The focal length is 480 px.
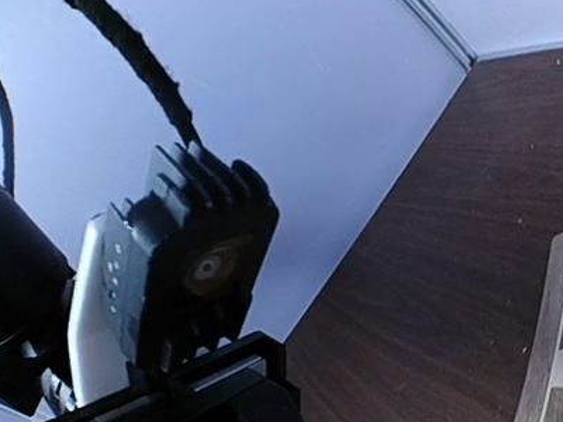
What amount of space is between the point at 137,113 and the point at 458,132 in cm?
46.3

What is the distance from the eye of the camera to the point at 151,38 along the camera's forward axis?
2.087 ft

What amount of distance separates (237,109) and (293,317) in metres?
0.337

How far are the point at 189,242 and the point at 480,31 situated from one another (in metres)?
0.782

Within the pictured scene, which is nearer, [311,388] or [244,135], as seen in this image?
[311,388]

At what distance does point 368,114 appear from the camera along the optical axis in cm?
76.4

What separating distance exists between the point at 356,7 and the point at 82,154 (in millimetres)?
489

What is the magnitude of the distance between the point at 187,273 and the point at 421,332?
433 mm

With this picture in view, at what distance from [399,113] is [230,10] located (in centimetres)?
32.9

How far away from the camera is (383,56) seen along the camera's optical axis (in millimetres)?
764

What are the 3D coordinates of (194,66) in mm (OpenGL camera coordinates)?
(-127, 207, -663)

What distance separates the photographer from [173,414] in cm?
13.2

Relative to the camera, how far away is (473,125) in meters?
0.638

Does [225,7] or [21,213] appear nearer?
[21,213]

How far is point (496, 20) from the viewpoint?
66.7 cm

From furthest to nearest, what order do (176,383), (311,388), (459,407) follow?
(311,388)
(459,407)
(176,383)

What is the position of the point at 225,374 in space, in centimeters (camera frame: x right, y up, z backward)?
(-2.0, -5.5, -15.6)

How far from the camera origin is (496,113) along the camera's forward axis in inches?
24.07

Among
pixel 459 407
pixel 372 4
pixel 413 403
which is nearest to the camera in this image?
pixel 459 407

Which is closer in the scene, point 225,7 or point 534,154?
point 534,154

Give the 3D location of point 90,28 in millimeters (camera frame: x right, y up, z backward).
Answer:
(-272, 253, -604)

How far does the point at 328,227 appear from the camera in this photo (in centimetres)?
76.4

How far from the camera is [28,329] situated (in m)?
0.168
